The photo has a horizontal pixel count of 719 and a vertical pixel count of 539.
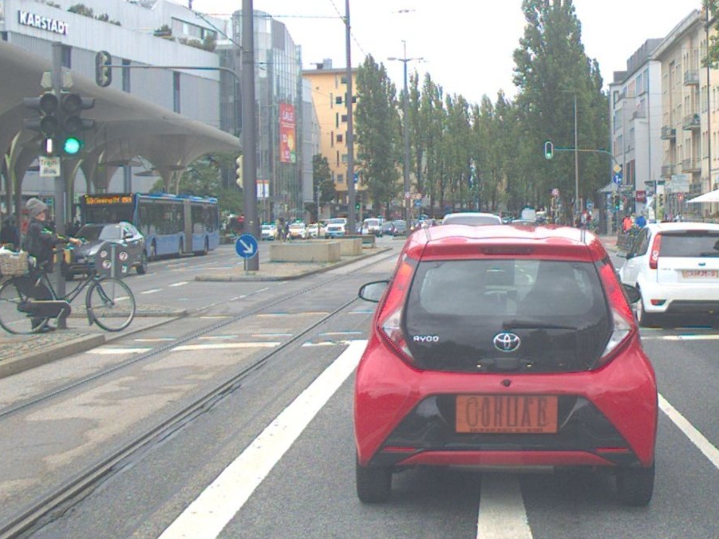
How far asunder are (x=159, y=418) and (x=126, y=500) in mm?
2819

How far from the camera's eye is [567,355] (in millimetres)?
6480

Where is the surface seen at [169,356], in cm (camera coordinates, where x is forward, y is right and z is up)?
(1477, -210, -91)

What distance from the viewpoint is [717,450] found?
27.4 ft

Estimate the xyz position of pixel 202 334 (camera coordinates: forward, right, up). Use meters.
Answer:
(17.78, -2.10, -0.82)

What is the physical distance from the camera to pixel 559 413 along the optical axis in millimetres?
6449

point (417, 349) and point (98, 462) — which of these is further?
point (98, 462)

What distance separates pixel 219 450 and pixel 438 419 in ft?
8.33

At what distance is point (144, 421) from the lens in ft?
32.4

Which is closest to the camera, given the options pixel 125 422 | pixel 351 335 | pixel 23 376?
pixel 125 422

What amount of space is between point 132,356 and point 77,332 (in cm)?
338

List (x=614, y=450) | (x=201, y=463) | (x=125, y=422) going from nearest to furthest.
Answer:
(x=614, y=450) → (x=201, y=463) → (x=125, y=422)

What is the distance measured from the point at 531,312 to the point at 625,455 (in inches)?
32.9

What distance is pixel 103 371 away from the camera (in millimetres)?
13782

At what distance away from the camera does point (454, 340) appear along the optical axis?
6535 millimetres

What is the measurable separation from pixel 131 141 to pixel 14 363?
223ft

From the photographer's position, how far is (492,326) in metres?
6.51

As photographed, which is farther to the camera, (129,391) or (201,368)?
(201,368)

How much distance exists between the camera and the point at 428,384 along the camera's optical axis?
21.2 feet

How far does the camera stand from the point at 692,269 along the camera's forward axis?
1740 cm

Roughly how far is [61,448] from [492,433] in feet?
10.9

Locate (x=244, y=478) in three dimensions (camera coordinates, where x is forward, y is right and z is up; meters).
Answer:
(7.65, -0.65, -1.15)

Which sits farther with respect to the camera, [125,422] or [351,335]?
[351,335]
